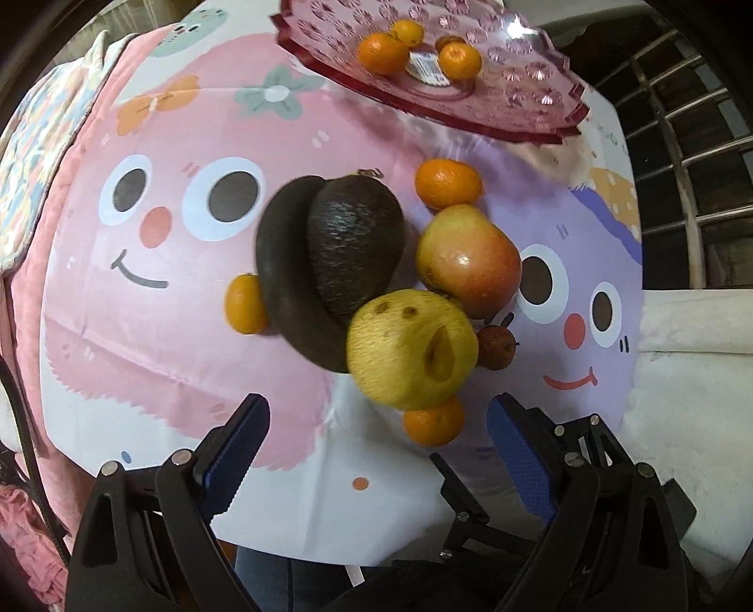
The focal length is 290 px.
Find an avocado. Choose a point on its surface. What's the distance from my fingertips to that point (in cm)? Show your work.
Where the fingertips would meet: pixel (374, 395), depth ≈ 13.1 cm
Avocado: pixel (356, 224), depth ≈ 14.2 cm
Ahead = object depth − fingertip depth = 14.2 − 13.1 = 1.1 cm
Right of the fingertips ≈ -0.9 cm
Down from the fingertips ≈ -8.3 cm
Distance = √(ahead² + right² + down²) = √(1.1² + (-0.9)² + (-8.3)²) = 8.4 cm
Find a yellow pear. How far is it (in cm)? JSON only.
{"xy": [412, 349], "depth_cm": 13.4}
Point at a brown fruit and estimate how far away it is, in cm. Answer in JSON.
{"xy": [498, 345], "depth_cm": 18.4}
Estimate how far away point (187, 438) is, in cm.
17.6
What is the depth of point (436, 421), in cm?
16.9
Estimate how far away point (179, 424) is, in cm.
17.5
